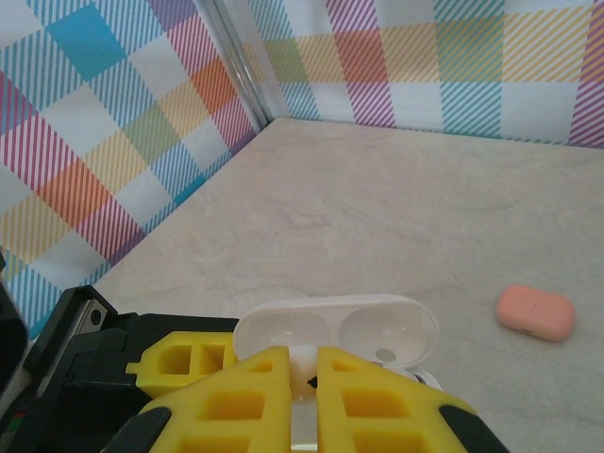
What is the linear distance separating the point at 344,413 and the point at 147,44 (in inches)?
29.48

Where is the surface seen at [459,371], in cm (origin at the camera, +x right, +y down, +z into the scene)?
(15.0, 13.3, 34.2)

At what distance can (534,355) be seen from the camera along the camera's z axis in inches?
13.02

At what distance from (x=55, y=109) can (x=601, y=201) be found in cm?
75.9

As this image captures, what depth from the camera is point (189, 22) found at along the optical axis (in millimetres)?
705

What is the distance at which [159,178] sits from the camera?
29.10 inches

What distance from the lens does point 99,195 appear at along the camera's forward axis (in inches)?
25.94

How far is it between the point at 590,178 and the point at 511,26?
210mm

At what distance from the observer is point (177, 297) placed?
0.54m

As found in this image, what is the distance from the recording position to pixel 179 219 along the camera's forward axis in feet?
2.24

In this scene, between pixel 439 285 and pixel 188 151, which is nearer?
pixel 439 285

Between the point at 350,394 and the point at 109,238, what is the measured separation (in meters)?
0.72

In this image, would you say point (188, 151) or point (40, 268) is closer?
point (40, 268)

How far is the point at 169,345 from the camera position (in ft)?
0.39

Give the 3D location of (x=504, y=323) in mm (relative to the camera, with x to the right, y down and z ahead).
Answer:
(198, 91, 352)

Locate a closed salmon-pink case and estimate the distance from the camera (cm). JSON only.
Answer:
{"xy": [536, 312], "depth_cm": 33.7}

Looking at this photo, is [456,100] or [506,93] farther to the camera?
[456,100]

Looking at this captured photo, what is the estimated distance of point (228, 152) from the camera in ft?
2.79
